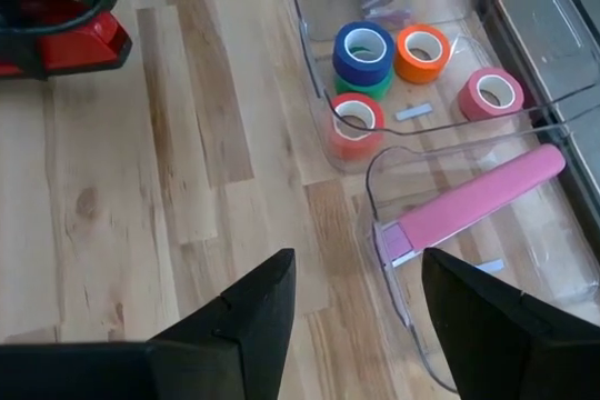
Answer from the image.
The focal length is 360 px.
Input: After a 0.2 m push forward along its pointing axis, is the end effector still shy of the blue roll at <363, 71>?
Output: Yep.
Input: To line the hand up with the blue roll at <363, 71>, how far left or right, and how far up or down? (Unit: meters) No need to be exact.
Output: 0.02 m right / 0.05 m up.
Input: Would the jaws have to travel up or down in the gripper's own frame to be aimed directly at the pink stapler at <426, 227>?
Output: Down.
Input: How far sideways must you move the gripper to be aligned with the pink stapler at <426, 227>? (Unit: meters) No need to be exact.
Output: 0.07 m right.
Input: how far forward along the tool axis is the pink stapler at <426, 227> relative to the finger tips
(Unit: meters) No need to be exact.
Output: 0.17 m.
